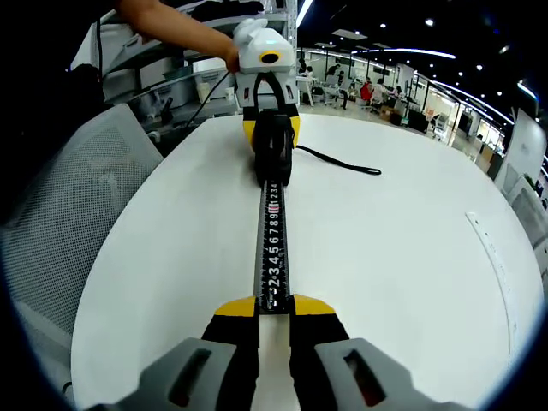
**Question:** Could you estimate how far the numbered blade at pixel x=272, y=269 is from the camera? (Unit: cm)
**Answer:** About 13.7 cm

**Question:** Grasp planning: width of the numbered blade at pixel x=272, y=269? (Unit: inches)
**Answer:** About 0.9 in

